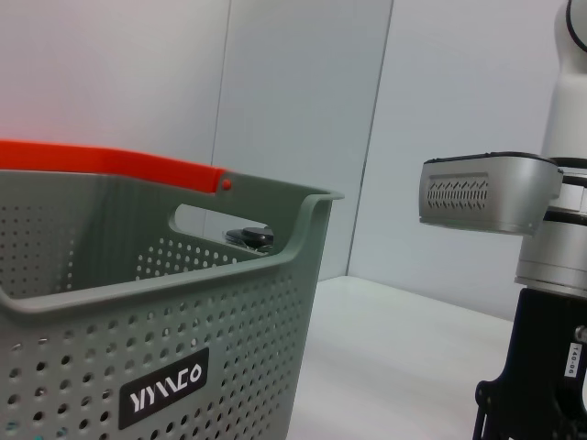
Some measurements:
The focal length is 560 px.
Compared with the spot at pixel x=119, y=144, is the spot at pixel x=247, y=43 farther from the camera? (yes/no) -> yes
Compared with the spot at pixel x=182, y=65, is the spot at pixel x=514, y=59 farther from the camera? (yes/no) -> yes
Compared with the spot at pixel x=515, y=37, is the spot at pixel x=21, y=249 farther from the camera? (yes/no) -> no
Let me know the depth of the spot at pixel x=267, y=314. -> approximately 13.3 in
I'd like to know the distance between the spot at pixel x=514, y=59 and the spot at pixel x=515, y=37. -> approximately 1.2 in
